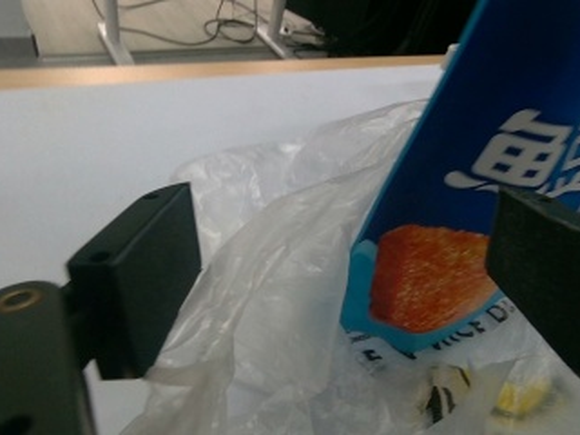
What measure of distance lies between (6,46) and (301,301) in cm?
165.8

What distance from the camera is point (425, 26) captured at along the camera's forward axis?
1.78 meters

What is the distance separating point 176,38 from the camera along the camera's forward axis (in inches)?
72.93

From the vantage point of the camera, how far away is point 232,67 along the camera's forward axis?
0.45 meters

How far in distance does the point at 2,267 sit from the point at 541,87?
0.27 meters

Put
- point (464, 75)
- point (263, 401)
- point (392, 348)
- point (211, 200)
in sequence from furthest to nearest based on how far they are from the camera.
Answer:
point (211, 200) > point (392, 348) > point (263, 401) > point (464, 75)

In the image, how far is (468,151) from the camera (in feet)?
0.46

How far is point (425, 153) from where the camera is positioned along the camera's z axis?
13.9 centimetres

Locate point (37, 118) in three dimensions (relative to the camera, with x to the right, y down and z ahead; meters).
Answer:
(-0.195, -0.076, 0.316)

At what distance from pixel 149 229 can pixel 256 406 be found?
6.04 inches

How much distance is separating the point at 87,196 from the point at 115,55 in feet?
5.02

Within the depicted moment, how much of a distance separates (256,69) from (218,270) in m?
0.30

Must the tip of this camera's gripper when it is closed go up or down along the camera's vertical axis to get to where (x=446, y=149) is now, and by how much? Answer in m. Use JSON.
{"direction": "up", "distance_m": 0.027}

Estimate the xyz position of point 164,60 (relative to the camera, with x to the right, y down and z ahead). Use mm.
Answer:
(-526, -660, 1689)

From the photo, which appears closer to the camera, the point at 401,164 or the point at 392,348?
the point at 401,164

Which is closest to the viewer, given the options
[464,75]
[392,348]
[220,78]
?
[464,75]

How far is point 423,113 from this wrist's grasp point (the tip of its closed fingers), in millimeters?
48

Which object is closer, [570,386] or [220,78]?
[570,386]

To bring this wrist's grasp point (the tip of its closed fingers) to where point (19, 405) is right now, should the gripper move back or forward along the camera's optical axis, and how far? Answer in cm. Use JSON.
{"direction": "back", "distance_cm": 6.0}

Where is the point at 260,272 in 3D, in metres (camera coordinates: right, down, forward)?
(-0.018, 0.034, 0.245)

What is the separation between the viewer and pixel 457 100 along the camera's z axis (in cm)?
12.3

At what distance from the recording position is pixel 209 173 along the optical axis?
0.29m

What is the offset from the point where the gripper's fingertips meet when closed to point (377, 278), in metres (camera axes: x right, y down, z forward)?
(0.027, 0.029, 0.085)

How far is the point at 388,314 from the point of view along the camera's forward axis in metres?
0.22

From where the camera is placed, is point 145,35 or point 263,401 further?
point 145,35

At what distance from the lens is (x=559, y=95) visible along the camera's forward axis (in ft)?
0.41

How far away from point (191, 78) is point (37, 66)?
137.2 centimetres
